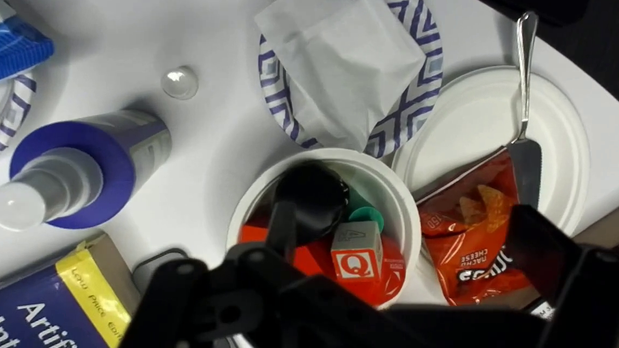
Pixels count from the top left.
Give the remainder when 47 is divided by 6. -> The remainder is 5.
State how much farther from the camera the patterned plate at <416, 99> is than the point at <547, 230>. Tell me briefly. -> Close to 0.194 metres.
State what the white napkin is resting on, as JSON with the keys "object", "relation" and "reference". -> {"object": "white napkin", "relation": "on", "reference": "patterned plate"}
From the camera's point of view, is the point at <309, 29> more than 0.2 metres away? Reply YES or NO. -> YES
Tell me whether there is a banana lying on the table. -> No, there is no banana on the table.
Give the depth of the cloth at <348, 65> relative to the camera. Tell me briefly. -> Estimated at 0.300 metres.
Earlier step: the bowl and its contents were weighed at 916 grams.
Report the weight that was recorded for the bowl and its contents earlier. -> The bowl and its contents weighed 916 grams.
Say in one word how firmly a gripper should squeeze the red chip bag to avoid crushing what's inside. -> Gently
